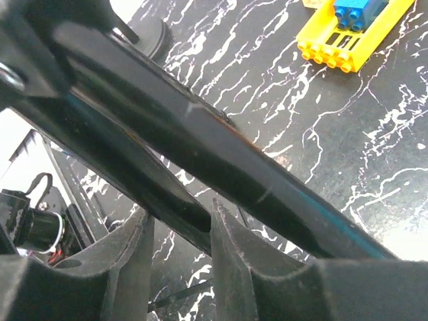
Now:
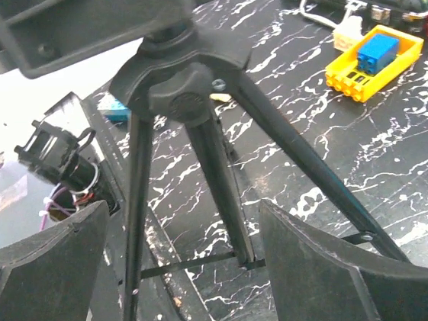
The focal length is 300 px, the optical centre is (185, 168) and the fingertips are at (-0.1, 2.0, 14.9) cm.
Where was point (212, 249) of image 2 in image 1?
[198, 310]
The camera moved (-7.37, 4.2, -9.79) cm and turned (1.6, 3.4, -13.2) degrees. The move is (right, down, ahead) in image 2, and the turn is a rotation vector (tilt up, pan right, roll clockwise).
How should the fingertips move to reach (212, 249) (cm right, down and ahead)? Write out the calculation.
In image 1: (198, 310)
Lens distortion: small
Without the rotation = (198, 310) rotated by (-1.6, -3.4, 13.2) degrees = (146, 318)
Parallax in y = 318 - 249 = 69 px
Pixels from centre = 318 - 168 = 150 px
Depth = (focal length × move down - pixels from centre × move ahead) / parallax = (300 × 4.2 - 150 × (-9.79)) / 69 = (1260 - (-1468.5)) / 69 = 2728.5 / 69 = 39.5 cm
Right of the camera = (x - centre x) × depth / focal length = (212 - 185) × 39.5 / 300 = 3.6 cm
Down from the camera = (y - centre y) × depth / focal length = (249 - 168) × 39.5 / 300 = 10.7 cm
From the fingertips = (right, down, depth) - fingertips = (3.6, 10.7, 39.5) - (-0.1, 2.0, 14.9) = (3.7, 8.7, 24.6) cm
Between the fingers? no
